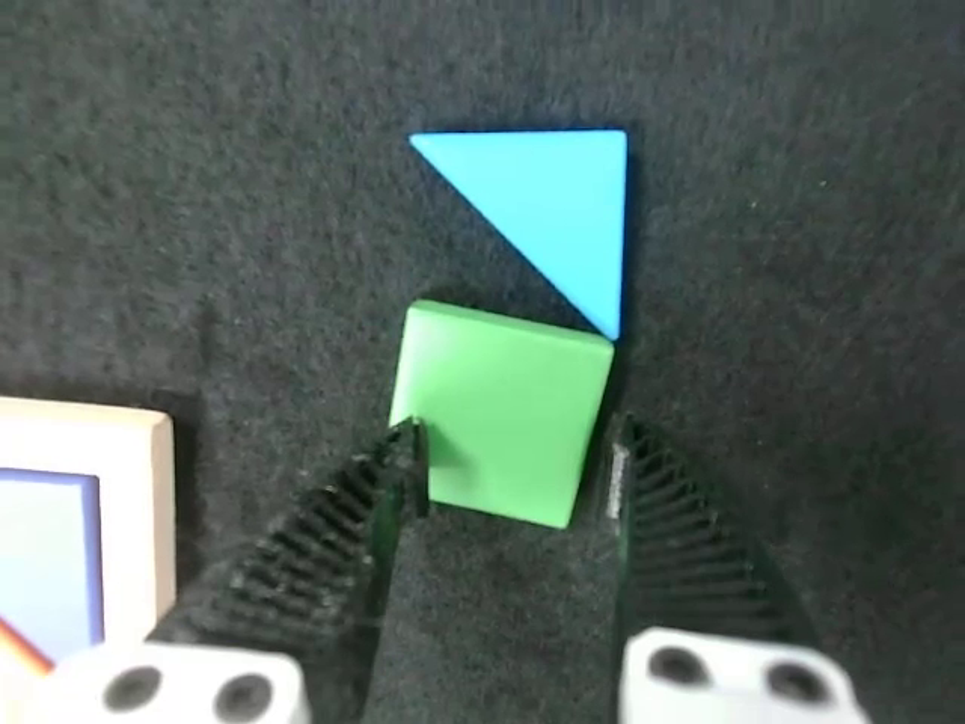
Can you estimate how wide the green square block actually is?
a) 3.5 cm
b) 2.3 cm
a
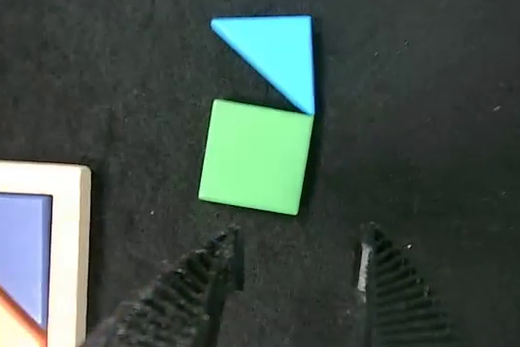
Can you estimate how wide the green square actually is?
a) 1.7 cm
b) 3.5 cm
b
